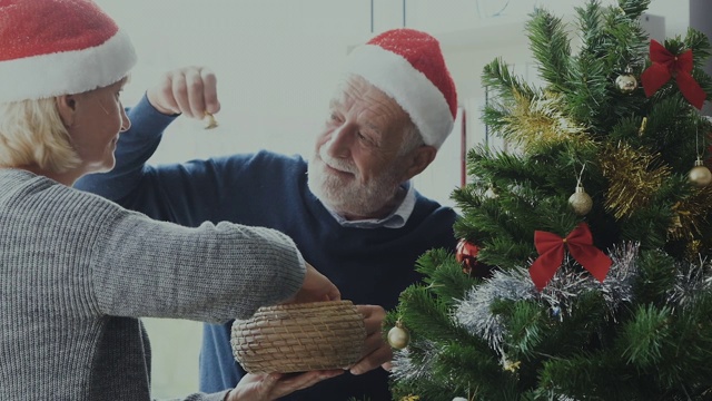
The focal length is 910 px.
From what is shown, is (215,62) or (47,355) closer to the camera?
(47,355)

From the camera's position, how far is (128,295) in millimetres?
978

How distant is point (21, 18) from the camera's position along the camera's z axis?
109cm

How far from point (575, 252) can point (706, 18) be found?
2.98 feet

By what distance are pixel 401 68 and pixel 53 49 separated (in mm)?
774

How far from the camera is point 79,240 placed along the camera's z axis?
38.6 inches

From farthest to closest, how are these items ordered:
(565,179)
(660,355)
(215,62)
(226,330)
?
(215,62), (226,330), (565,179), (660,355)

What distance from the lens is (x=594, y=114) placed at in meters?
1.12

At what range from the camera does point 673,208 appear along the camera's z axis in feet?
3.38

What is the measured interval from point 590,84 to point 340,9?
139 centimetres

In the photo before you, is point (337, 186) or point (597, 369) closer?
point (597, 369)

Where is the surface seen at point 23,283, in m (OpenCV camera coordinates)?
(-0.37, 0.09, 1.00)

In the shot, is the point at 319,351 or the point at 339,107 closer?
the point at 319,351

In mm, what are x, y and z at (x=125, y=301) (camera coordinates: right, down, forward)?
(-250, 109, 982)

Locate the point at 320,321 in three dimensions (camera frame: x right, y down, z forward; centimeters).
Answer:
(-5, 16, 118)

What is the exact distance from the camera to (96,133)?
1.12 meters

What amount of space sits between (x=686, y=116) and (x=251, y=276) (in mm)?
558

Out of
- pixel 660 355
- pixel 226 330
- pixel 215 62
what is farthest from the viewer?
pixel 215 62

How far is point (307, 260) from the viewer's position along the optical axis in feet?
5.57

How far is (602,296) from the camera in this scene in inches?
39.4

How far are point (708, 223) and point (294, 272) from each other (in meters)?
0.50

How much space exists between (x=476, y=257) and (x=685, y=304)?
260mm

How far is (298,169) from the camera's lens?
71.2 inches
